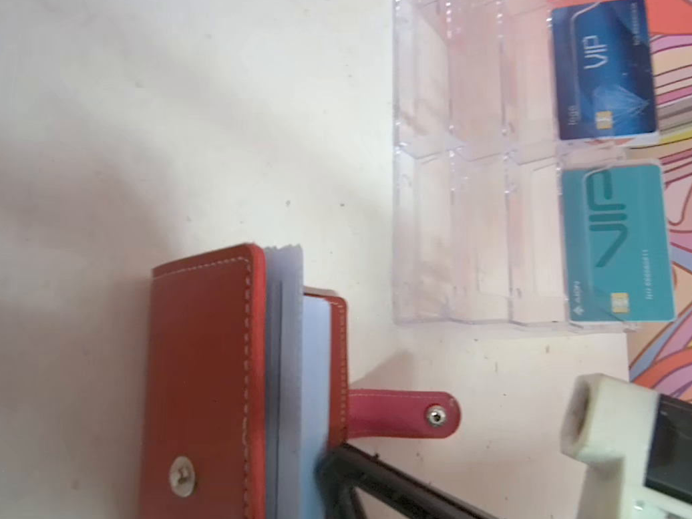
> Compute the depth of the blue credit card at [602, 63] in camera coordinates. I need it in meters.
The blue credit card at [602, 63] sits 0.277 m from the camera.
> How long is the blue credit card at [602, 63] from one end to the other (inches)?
Physically, the blue credit card at [602, 63] is about 3.3 in in length.
